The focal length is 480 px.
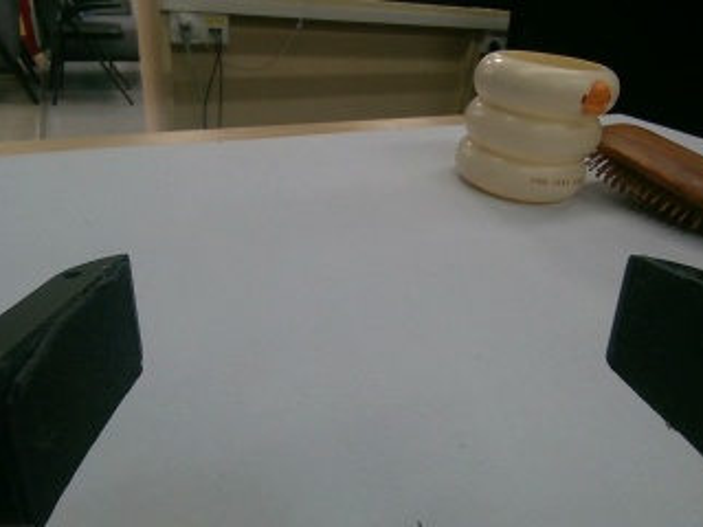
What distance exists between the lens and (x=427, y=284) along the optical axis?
0.259m

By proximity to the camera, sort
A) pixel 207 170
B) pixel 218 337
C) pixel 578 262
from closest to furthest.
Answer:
pixel 218 337 → pixel 578 262 → pixel 207 170

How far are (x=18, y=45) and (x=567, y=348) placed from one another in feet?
12.187

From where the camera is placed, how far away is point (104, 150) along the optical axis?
0.370m

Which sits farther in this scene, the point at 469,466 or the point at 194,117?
the point at 194,117

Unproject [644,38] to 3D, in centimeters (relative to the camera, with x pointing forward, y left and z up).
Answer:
(125.2, -74.5, 57.5)

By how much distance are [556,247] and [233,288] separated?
21.1cm

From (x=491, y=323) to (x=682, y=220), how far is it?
231mm

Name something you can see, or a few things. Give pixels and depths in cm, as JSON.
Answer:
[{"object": "brush", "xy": [677, 174], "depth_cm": 35.9}, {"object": "cup", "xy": [530, 124], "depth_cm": 34.0}]

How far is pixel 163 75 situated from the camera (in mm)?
1456

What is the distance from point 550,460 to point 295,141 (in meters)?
0.347

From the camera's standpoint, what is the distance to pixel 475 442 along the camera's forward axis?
0.173 meters

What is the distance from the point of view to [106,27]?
9.610 ft

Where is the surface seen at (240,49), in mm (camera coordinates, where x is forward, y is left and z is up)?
(1507, 359, 692)

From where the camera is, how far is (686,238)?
0.355 meters

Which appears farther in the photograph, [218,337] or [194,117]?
[194,117]

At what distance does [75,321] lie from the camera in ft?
0.233

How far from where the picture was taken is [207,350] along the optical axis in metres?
0.195
